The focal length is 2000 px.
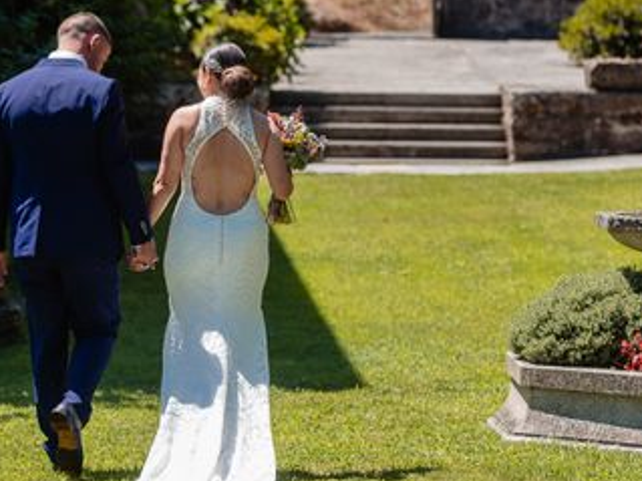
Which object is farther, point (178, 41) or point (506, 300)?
point (178, 41)

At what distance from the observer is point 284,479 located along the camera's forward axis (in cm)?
745

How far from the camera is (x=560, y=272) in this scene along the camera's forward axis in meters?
13.6

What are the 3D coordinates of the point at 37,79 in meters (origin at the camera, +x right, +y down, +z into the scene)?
(-1.05, -0.60, 7.36)

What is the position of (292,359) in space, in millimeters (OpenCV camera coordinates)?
(-153, 644, 10861)

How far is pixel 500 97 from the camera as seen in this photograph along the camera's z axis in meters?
22.3

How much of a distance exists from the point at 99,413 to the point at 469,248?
6.23 m

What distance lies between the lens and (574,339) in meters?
8.07

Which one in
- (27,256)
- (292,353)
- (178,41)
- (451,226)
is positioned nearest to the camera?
(27,256)

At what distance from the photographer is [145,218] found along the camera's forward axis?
7.33 m

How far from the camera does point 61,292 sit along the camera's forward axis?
7.47 meters

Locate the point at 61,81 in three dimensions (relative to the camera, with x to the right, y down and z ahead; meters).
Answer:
(-0.96, -0.58, 7.32)

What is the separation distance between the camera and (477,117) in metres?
21.9

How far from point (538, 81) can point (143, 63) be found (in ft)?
23.5

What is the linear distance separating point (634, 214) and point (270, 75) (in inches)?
529

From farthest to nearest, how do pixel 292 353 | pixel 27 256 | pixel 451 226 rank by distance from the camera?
pixel 451 226 → pixel 292 353 → pixel 27 256

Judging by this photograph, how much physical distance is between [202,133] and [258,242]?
46 cm

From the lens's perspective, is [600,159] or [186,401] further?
[600,159]

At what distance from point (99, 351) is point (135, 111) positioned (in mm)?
13254

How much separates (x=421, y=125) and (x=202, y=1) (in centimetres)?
285

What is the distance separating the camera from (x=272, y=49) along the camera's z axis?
2144 centimetres

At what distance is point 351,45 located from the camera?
3082 centimetres
